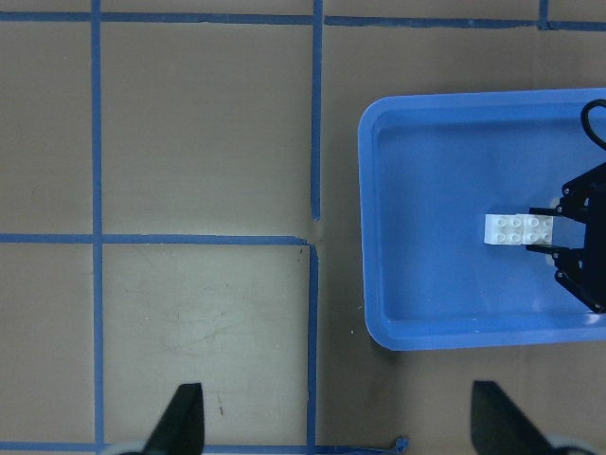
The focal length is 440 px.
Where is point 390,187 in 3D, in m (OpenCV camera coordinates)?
(0.094, -0.047, 0.486)

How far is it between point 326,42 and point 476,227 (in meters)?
0.262

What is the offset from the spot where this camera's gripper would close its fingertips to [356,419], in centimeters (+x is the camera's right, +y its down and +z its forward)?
(4.6, 15.9, 34.1)

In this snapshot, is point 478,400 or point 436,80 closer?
point 478,400

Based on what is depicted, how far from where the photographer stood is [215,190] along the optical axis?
1.589ft

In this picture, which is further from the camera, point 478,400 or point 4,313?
point 4,313

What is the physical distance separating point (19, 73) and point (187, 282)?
0.954ft

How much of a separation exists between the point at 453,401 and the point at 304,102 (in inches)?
14.80

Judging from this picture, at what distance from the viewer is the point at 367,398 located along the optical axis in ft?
1.639

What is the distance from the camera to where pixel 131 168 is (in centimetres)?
48.2

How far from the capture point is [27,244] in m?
0.485

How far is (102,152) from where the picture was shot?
0.481 metres

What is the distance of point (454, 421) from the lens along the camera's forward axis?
503 mm

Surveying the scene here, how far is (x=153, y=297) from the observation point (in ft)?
1.608

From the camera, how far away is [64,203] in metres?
0.483

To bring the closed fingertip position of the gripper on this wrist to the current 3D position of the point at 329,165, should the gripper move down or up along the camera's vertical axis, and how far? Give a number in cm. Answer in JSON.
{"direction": "up", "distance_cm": 12.8}

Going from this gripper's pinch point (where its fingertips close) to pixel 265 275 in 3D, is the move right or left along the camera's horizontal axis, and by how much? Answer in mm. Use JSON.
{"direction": "left", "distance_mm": 57}

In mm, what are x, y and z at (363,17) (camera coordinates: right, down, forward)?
(63, -230, 477)

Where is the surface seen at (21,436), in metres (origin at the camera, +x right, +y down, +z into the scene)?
(-0.324, 0.236, 0.497)

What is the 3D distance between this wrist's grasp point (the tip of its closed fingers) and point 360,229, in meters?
0.337

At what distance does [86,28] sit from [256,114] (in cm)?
20.4

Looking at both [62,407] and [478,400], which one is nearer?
[478,400]

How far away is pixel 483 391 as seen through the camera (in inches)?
5.38

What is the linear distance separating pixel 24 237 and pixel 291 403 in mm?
350

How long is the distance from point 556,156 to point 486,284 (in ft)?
0.530
